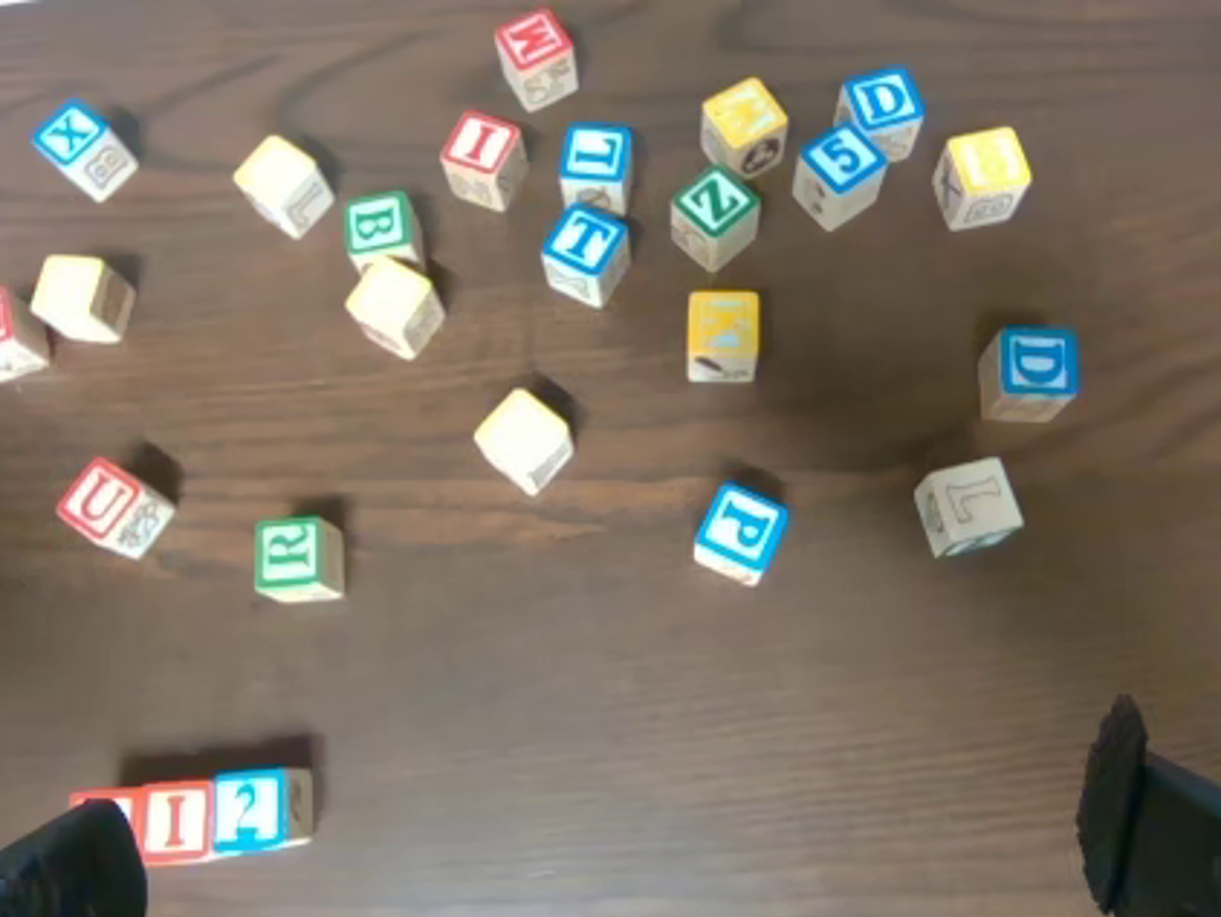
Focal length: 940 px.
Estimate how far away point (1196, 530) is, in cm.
39.7
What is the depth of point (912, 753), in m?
0.383
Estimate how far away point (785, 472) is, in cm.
41.9
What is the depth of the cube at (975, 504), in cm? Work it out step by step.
True span ≈ 3.5 cm
Endpoints: (925, 520), (1011, 493)
Span in pixels = √((1011 − 925)² + (520 − 493)²) = 90 px
Distance = focal length × true span / span in pixels = 940 × 3.5 / 90 = 36.6 cm
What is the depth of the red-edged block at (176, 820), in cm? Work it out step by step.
True span ≈ 3.1 cm
Endpoints: (176, 782), (176, 863)
Span in pixels = 863 − 782 = 81 px
Distance = focal length × true span / span in pixels = 940 × 3.1 / 81 = 36.0 cm
